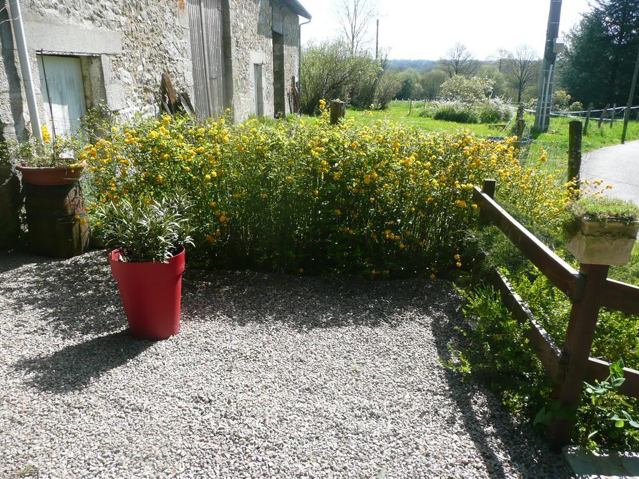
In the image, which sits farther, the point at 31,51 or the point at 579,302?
the point at 31,51

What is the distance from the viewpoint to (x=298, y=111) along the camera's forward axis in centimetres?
1805

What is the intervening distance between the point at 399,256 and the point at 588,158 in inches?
388

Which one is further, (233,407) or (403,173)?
(403,173)

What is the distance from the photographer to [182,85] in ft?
26.6

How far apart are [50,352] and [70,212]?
185cm

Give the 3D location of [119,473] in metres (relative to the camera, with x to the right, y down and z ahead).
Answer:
(-0.91, 1.06, 2.11)

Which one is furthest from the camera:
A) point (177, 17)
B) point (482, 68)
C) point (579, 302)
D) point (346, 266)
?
point (482, 68)

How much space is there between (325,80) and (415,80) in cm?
2547

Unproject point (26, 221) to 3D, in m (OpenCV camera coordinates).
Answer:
(-2.89, -0.18, 4.59)

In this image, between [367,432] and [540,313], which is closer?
[367,432]

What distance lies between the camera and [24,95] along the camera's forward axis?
4559mm

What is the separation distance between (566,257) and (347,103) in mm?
22558

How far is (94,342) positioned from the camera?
10.5 feet

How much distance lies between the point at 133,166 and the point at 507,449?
3.62 meters

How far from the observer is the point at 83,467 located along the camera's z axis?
2.13 m

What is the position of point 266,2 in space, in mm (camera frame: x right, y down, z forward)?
(-1503, -6766, 13266)

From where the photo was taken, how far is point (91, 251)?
187 inches

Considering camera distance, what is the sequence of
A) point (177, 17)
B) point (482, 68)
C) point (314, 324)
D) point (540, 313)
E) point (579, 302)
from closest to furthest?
point (579, 302), point (540, 313), point (314, 324), point (177, 17), point (482, 68)

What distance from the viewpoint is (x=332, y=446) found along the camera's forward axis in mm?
2338

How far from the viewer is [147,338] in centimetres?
327

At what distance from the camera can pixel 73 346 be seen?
312cm

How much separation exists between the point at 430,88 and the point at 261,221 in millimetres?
43552
